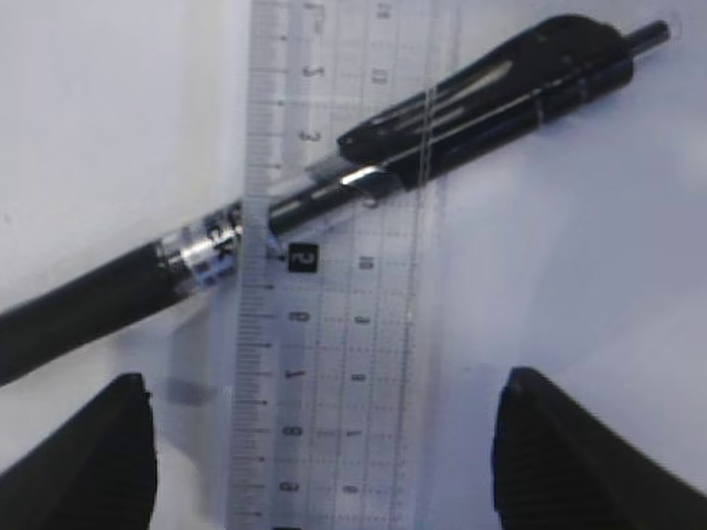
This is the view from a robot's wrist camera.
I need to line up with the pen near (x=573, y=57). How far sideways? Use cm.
4.3 cm right
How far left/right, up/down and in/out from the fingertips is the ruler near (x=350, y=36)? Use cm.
0.6 cm right, 5.6 cm up, 2.7 cm forward
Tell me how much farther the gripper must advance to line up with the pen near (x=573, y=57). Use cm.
1.9 cm
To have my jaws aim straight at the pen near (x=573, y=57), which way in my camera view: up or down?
Up
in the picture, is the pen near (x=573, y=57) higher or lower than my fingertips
Higher
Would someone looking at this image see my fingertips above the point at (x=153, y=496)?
Yes
